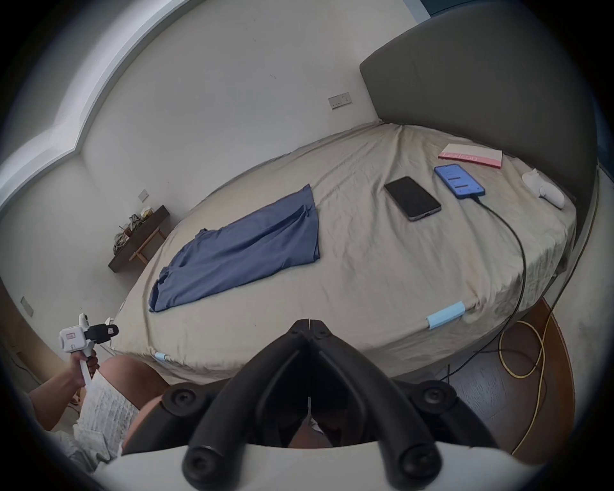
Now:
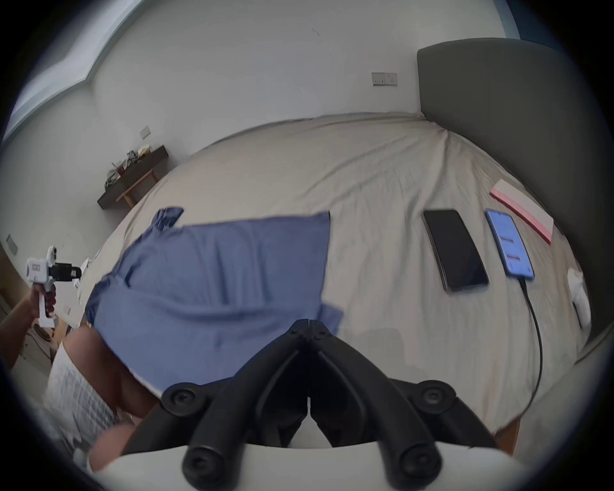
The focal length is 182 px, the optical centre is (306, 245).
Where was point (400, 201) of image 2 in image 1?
[367, 185]
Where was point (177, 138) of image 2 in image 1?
[174, 196]
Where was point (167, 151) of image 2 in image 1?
[167, 210]
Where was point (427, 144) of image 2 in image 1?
[385, 142]
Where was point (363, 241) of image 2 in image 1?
[346, 214]
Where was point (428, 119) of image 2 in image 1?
[386, 122]
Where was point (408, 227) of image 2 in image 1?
[375, 197]
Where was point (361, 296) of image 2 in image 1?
[352, 241]
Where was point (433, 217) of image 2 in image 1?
[391, 185]
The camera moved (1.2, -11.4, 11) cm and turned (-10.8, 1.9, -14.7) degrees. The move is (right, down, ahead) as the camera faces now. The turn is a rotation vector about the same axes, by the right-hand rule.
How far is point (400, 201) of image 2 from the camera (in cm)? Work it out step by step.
Match in image 1: (367, 185)
Lens distortion: too large to triangulate
Depth ≈ 32.0 cm
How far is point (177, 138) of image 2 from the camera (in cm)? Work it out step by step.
Match in image 1: (174, 196)
Lens distortion: too large to triangulate
Depth ≈ 123.9 cm
